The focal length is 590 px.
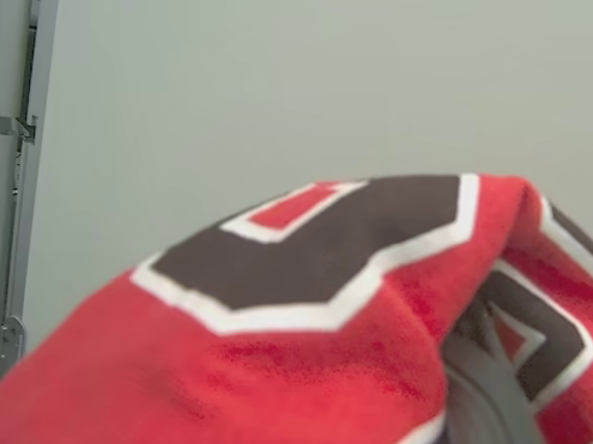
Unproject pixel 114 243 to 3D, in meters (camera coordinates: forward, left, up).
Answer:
(0.737, 0.210, -0.026)

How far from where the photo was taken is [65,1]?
0.69m

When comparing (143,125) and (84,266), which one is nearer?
(143,125)

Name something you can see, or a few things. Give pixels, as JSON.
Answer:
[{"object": "jersey", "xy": [303, 383]}]

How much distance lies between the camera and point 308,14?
22.48 inches

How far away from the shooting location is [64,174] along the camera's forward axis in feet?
2.45

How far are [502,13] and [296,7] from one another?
0.20m

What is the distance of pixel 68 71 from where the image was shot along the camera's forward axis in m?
0.71

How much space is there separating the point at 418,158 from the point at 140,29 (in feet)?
1.09

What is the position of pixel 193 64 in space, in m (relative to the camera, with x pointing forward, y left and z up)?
(0.640, 0.106, 0.166)

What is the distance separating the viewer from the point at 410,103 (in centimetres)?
54.8

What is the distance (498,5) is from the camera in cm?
49.2

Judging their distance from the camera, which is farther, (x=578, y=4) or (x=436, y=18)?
(x=436, y=18)

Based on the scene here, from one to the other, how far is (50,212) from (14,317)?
0.535 ft

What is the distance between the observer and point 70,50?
2.306 ft

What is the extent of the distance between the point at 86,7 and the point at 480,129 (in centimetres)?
45.0

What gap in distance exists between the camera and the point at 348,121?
22.82 inches
